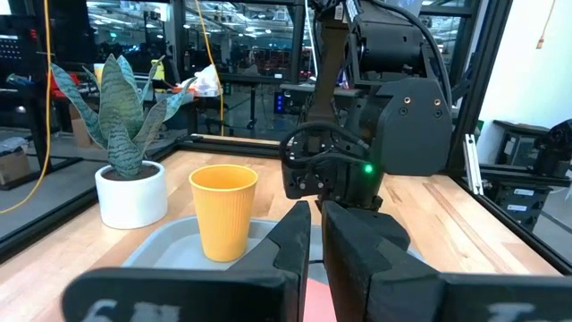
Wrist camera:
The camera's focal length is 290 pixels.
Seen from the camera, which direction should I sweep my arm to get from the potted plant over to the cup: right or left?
right
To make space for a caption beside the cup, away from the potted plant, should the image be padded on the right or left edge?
right
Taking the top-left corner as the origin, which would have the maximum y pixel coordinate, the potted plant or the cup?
the cup
